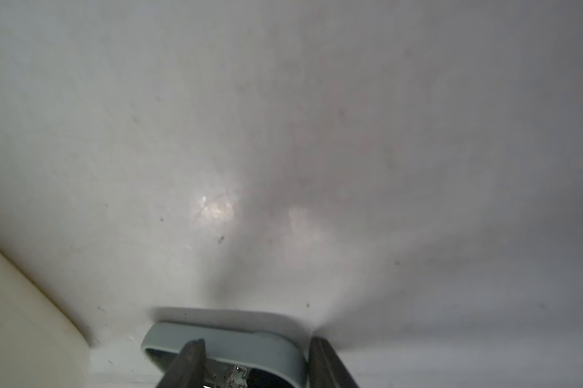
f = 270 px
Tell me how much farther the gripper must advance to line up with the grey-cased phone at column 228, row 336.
0.3 inches
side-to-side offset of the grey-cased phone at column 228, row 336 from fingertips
0.5 inches to the left
